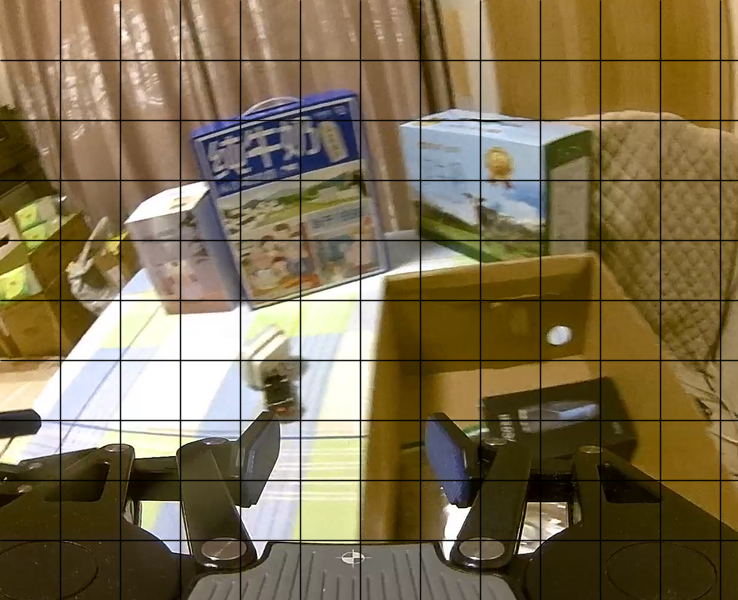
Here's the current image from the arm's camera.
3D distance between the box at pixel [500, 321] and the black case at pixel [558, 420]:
131 mm
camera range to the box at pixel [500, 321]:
440 mm
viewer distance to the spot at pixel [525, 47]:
606 mm
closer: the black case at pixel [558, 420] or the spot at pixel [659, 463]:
the spot at pixel [659, 463]
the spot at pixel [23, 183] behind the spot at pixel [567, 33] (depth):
973 mm
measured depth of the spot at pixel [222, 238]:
658 mm
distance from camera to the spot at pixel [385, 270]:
693 mm
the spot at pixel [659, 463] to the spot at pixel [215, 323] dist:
615 mm
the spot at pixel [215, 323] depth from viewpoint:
660 mm
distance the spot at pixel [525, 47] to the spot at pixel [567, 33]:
85 mm
